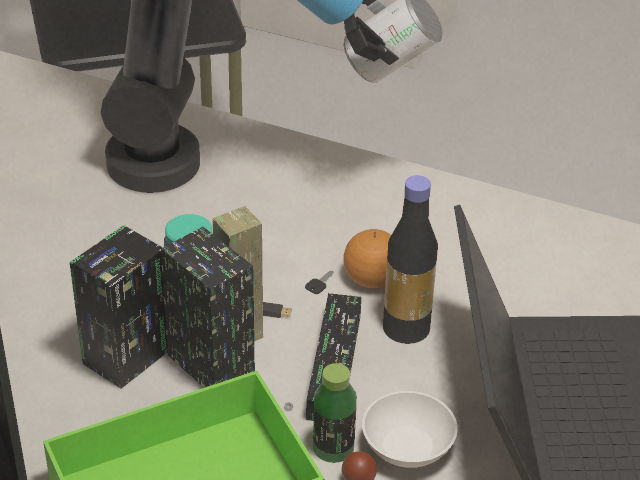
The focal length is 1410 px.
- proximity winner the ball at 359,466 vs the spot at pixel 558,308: the ball at 359,466
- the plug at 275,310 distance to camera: 179 cm
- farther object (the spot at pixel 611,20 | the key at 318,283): the spot at pixel 611,20
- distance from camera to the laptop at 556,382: 170 cm
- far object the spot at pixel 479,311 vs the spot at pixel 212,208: the spot at pixel 212,208
